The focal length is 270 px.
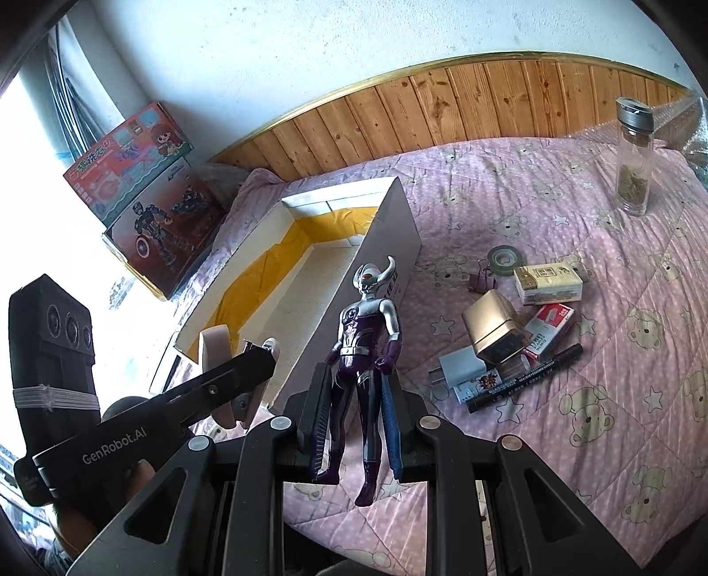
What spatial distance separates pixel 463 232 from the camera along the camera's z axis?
381 millimetres

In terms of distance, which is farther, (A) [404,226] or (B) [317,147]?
(B) [317,147]

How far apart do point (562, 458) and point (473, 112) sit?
68.7 cm

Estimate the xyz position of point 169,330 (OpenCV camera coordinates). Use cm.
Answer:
(-49.5, 7.9, 61.0)

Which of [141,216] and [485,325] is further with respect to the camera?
[141,216]

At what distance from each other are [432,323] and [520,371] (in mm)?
118

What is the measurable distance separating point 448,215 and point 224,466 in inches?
17.60

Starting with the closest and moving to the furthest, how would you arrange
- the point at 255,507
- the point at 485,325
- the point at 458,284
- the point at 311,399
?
the point at 255,507
the point at 311,399
the point at 485,325
the point at 458,284

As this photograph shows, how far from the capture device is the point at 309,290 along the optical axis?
0.444m

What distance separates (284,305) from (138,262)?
611 millimetres

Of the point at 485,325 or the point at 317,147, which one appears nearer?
the point at 485,325

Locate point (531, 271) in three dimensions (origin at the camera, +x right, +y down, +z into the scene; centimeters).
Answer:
(19.9, -3.3, 25.8)

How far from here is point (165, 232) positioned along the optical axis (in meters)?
0.747

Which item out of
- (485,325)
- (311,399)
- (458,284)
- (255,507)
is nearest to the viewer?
(255,507)

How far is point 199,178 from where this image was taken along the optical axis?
2.809 ft

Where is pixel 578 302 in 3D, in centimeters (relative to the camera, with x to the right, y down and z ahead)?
(25.6, 0.2, 23.4)

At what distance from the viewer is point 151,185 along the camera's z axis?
681 millimetres

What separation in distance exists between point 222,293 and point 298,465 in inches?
14.09

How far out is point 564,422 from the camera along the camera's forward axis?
0.175 m

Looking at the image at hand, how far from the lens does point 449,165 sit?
525 mm

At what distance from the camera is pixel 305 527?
0.686 feet

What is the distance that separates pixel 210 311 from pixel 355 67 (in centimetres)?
64.2

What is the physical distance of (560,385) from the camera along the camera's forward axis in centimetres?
19.9
